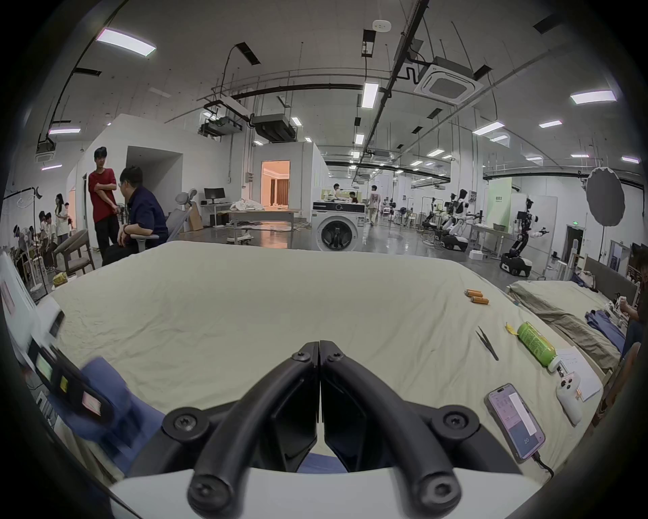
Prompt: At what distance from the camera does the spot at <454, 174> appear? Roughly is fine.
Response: 18 ft.

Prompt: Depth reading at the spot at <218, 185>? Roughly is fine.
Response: 19 ft.

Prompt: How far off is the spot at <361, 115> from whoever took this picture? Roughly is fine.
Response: 22 ft.

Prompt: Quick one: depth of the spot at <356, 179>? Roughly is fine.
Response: 25 ft.

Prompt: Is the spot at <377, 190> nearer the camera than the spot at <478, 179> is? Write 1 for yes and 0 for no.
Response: 0

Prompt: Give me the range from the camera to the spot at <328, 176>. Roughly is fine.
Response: 26 ft.

